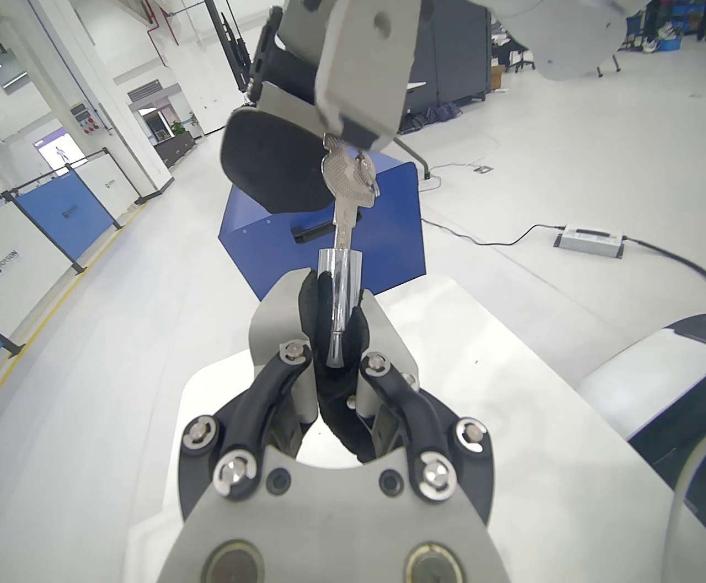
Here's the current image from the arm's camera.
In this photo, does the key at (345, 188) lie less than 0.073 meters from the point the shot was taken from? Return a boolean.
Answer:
False
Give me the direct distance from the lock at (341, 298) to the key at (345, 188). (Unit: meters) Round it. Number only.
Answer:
0.05
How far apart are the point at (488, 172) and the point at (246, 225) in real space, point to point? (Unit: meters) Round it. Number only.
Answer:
2.47
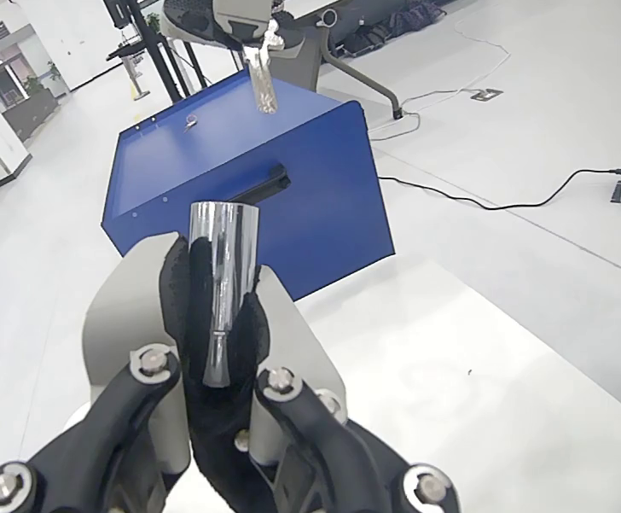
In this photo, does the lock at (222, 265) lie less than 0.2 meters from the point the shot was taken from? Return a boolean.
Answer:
True
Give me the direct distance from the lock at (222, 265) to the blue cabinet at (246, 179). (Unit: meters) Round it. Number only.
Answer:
0.50
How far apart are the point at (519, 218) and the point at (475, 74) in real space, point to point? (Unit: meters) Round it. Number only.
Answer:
1.67
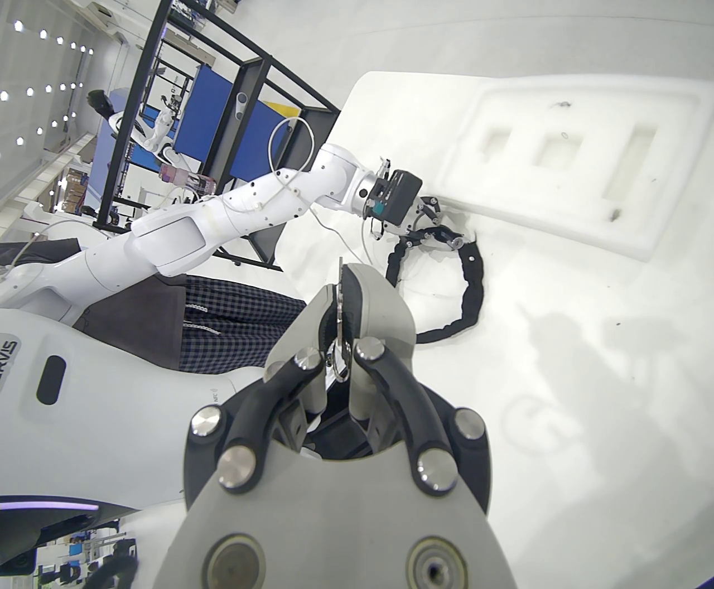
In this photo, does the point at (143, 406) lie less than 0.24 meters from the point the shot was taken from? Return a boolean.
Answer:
False
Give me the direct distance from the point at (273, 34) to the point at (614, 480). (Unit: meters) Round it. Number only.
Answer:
4.41
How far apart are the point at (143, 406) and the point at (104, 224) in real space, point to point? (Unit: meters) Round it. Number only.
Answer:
0.91
